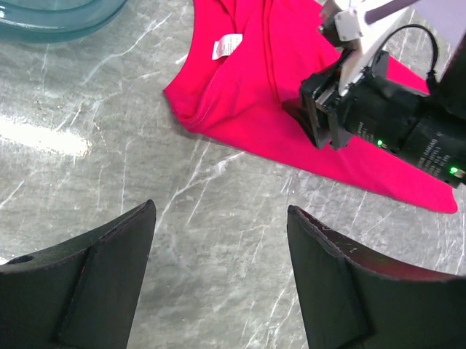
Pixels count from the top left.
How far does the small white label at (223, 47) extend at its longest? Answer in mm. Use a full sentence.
Measured along its longest side, the small white label at (223, 47) is about 44 mm.

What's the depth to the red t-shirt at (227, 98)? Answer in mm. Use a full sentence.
The depth of the red t-shirt at (227, 98) is 319 mm.

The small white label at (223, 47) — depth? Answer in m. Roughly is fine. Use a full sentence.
The small white label at (223, 47) lies at roughly 0.33 m from the camera.

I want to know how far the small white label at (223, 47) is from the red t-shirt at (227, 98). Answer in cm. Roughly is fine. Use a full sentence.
The estimated distance from the red t-shirt at (227, 98) to the small white label at (223, 47) is 6 cm.

